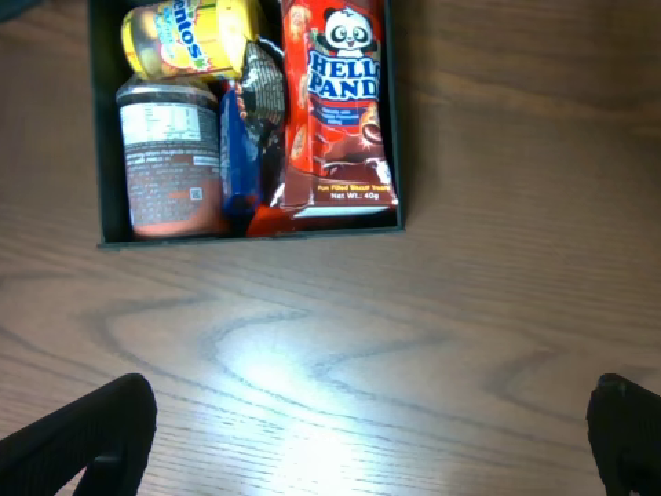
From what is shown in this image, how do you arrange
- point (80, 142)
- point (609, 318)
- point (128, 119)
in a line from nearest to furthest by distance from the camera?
point (128, 119), point (609, 318), point (80, 142)

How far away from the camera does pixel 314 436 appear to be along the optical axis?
366 mm

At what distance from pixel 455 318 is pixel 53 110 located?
0.371m

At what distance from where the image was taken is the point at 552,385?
1.110 ft

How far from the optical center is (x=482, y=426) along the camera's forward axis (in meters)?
0.347

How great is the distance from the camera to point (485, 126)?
340 millimetres

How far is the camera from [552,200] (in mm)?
334

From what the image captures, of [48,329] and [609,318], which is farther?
[48,329]

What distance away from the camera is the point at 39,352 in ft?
1.297

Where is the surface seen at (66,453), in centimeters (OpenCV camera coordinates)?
(-3.8, 3.0, 6.9)

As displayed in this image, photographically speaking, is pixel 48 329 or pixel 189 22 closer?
pixel 189 22

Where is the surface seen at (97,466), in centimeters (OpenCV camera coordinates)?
(-4.1, 3.8, 8.2)

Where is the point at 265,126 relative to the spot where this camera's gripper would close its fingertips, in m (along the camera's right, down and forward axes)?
(-0.050, -0.114, 0.200)

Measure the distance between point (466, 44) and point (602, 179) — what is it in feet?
0.491

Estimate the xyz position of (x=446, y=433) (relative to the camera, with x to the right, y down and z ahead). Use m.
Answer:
(0.094, 0.148, 0.351)

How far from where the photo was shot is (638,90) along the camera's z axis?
1.059 ft

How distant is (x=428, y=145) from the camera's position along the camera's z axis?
34.7 centimetres

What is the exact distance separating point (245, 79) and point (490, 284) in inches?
9.17

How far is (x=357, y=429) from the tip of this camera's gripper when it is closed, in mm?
289

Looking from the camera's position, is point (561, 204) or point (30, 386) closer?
point (561, 204)

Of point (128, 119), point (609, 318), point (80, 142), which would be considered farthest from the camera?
point (80, 142)

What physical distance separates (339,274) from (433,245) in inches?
3.07

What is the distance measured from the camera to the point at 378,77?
260 millimetres

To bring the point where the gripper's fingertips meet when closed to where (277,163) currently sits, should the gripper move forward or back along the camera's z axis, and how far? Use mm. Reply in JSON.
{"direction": "forward", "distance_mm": 208}

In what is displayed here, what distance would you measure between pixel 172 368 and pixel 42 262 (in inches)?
5.58

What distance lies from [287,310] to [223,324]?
5.4 centimetres

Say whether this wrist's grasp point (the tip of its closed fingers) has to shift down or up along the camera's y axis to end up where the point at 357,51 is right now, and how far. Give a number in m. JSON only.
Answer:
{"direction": "up", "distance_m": 0.149}
